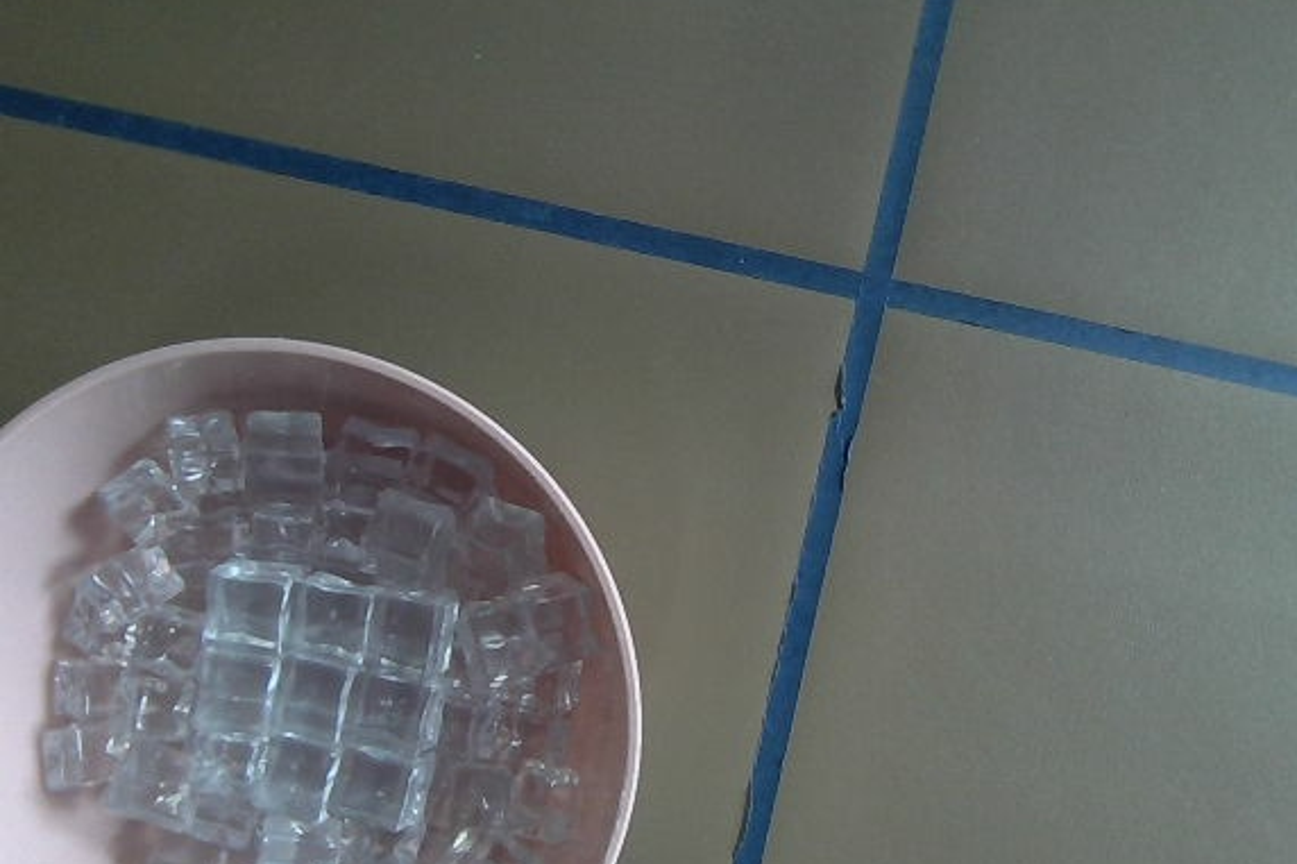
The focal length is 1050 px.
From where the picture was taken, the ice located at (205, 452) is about 31.5 cm away.
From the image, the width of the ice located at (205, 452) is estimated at 2.1 cm.
